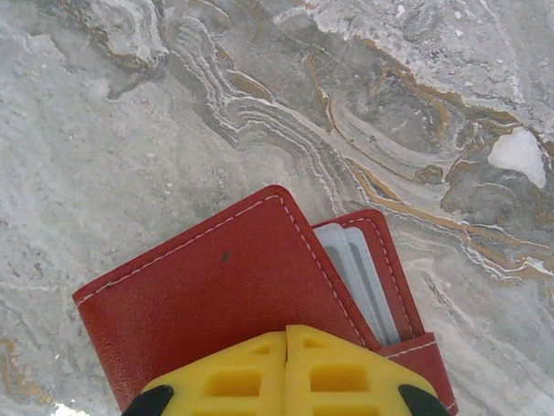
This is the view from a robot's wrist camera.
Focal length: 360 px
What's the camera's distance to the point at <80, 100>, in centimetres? Roughly 8.6 centimetres.
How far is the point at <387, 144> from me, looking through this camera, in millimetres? Looks like 94 millimetres.
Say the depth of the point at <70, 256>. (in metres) 0.082 metres, roughly.
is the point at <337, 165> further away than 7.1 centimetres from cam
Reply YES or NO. YES
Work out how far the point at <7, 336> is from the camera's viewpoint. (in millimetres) Around 78 millimetres.
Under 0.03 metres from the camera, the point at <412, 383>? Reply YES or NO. NO
